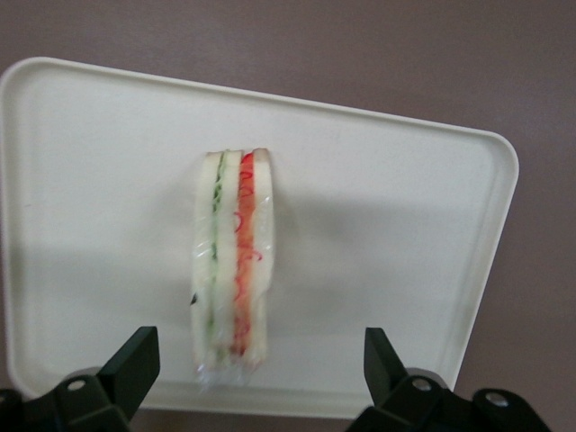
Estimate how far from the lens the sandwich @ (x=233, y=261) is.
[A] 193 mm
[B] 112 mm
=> A
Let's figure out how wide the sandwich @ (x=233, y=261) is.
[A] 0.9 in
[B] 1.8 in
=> B
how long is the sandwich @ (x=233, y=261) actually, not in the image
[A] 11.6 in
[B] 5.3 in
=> B
